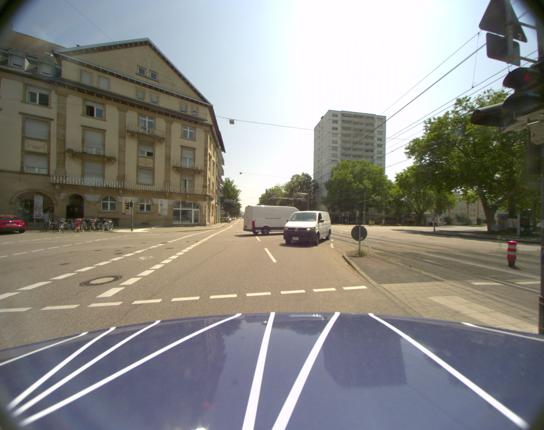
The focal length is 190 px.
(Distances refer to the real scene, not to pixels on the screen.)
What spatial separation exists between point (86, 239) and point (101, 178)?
43.1ft

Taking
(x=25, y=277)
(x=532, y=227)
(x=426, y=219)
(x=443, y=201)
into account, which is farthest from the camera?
(x=426, y=219)

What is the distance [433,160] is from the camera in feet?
89.2

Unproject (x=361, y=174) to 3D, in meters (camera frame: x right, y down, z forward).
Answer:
(27.01, -13.03, 58.50)

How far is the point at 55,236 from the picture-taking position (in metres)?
15.8

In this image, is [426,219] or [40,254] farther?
[426,219]

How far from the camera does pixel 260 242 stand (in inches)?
492

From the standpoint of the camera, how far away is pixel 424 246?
1177 centimetres

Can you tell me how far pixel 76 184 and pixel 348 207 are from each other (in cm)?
6523

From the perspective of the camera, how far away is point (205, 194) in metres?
28.4

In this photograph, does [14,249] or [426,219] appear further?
[426,219]

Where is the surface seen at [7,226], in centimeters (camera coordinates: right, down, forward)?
(-2045, 69, 1471)

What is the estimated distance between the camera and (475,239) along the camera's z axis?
2012 cm

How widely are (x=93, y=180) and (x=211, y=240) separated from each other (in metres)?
19.3

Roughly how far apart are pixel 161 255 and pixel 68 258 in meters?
3.47

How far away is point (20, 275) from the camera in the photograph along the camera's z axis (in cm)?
559

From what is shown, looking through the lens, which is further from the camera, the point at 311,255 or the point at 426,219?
the point at 426,219

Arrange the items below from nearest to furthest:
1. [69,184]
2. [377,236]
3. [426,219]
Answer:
[377,236]
[69,184]
[426,219]

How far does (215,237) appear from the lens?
50.5 ft

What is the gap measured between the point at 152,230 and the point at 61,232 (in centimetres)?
698

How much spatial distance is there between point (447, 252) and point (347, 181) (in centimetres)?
5049

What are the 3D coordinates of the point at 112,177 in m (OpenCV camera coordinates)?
(-19.34, -4.80, 22.96)

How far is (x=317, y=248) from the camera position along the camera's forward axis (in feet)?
33.9
